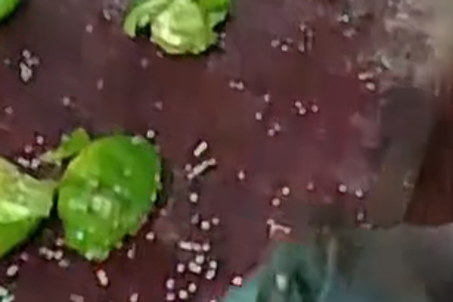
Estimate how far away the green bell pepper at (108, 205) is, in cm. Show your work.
Edges: (105, 135), (105, 259)
Real span ≈ 7.4 cm
Span in pixels = 259 - 135 = 124 px
Focal length ≈ 990 px
Depth = focal length × real span / span in pixels = 990 × 7.4 / 124 = 59.1 cm
